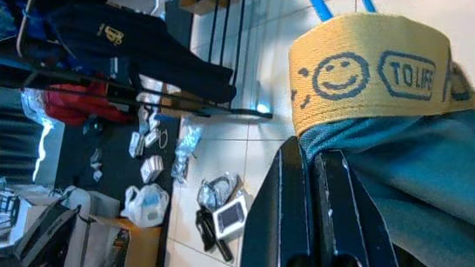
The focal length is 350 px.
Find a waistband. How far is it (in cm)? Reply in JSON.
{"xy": [374, 76], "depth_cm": 9.9}
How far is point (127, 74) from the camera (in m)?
1.108
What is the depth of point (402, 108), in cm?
10.5
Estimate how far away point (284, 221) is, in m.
0.073
